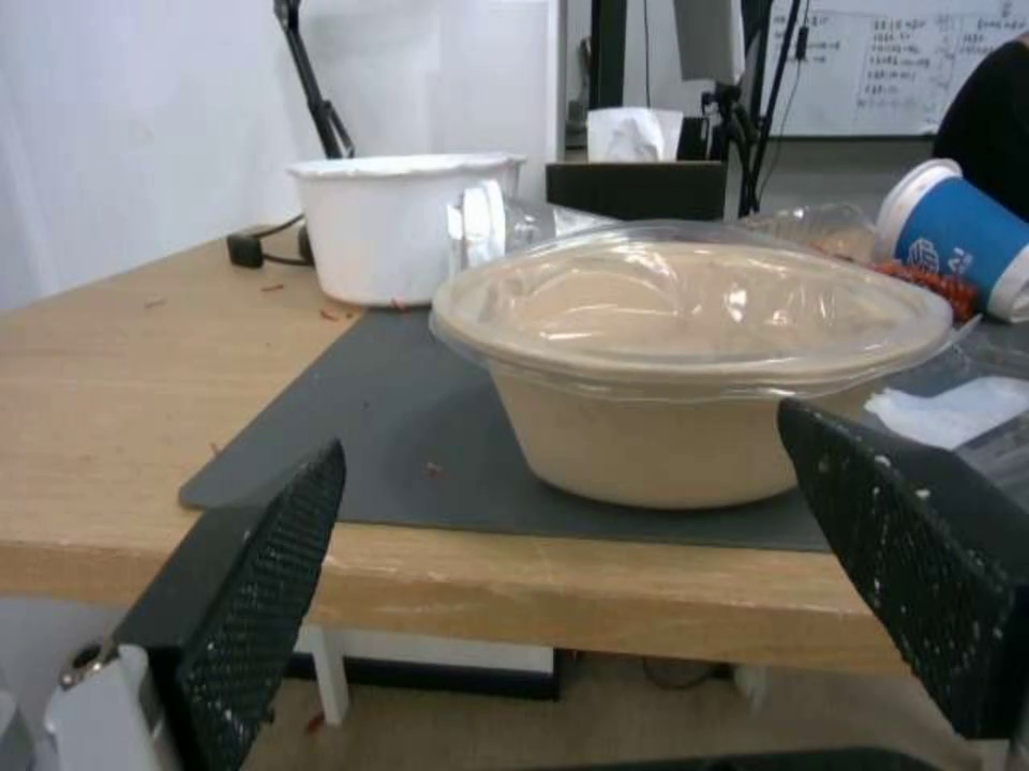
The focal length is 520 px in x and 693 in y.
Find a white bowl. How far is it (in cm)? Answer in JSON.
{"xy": [644, 360], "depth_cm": 16.8}
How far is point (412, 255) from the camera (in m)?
0.432
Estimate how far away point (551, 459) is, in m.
0.219
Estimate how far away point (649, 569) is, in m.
0.197
